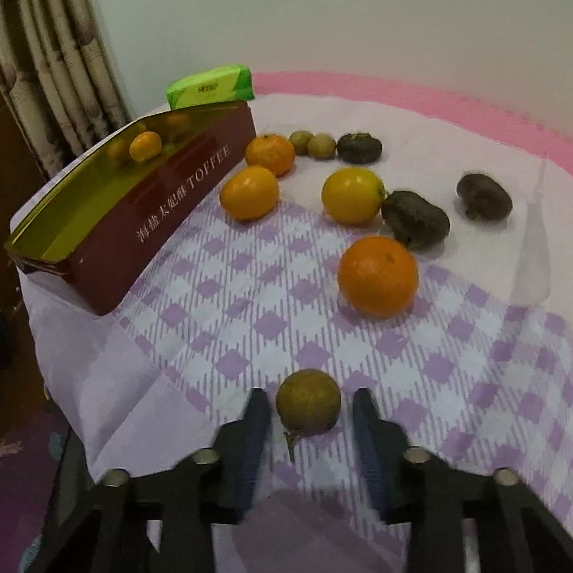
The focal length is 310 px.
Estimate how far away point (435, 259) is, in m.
0.167
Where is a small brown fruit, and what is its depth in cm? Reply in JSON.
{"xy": [309, 402], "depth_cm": 11.1}
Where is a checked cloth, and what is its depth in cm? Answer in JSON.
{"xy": [261, 325], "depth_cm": 15.2}
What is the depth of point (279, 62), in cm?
47.5
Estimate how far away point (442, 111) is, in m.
0.309
